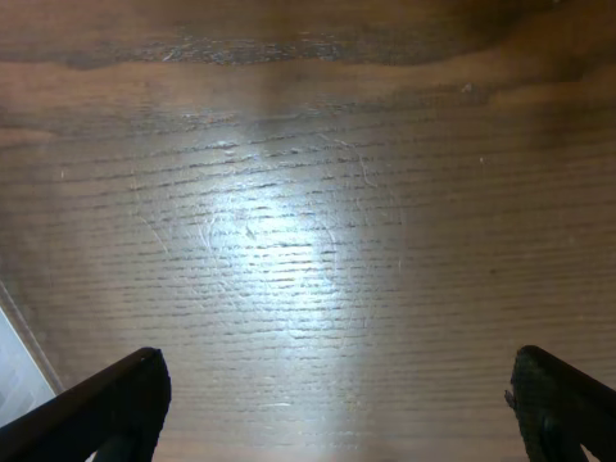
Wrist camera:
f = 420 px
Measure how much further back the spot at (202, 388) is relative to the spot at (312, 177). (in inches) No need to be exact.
2 in
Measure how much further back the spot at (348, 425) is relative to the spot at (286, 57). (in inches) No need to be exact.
3 in
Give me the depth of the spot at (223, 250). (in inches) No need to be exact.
6 in
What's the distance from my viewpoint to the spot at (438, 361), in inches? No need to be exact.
7 in
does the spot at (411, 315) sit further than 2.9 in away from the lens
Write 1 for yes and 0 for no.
1
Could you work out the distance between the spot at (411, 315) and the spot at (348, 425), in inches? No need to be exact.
3 in
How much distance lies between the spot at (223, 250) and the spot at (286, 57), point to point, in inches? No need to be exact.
3 in
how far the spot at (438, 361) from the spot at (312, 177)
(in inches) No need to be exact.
4 in
